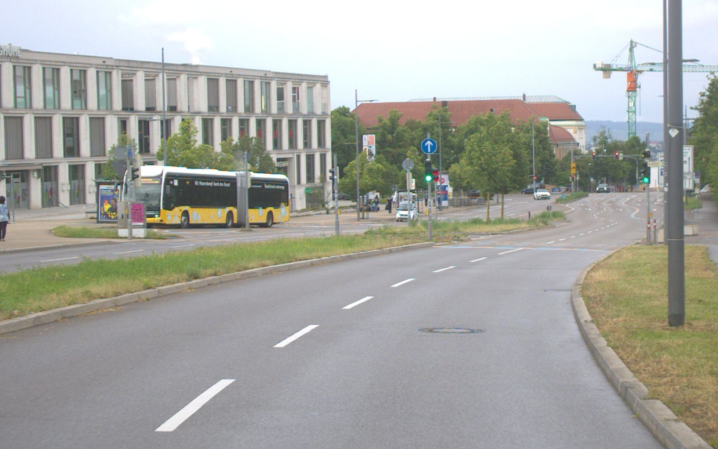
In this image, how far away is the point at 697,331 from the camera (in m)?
17.1

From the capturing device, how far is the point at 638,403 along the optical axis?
11828 millimetres

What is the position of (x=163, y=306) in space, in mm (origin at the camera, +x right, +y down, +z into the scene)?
(-2911, 1215, 22730)

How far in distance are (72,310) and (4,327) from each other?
282 centimetres

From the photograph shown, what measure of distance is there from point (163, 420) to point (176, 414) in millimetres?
279

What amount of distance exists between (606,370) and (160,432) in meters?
5.46

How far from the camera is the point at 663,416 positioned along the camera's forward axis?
10.6 m

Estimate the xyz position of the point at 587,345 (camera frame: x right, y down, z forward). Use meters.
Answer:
(2.59, 1.36, 17.28)

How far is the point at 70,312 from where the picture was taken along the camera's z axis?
64.7 ft

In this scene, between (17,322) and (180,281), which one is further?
(180,281)

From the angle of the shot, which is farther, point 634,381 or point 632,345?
point 632,345

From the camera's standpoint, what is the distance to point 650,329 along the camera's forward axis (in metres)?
17.2

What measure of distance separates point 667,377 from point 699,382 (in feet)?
1.73

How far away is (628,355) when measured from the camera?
1492 centimetres

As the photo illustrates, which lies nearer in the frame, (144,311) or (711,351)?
(711,351)

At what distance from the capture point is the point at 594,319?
19.6 meters

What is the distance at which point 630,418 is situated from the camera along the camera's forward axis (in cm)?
1118

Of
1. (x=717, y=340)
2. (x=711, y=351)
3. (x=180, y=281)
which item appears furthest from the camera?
(x=180, y=281)

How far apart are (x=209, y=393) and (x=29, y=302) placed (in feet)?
29.0

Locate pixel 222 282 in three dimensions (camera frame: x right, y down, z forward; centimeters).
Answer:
(-249, 104, 2779)

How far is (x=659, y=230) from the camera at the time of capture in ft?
178

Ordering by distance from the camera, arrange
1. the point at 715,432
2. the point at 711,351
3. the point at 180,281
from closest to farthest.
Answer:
1. the point at 715,432
2. the point at 711,351
3. the point at 180,281

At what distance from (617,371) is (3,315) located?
8057 millimetres
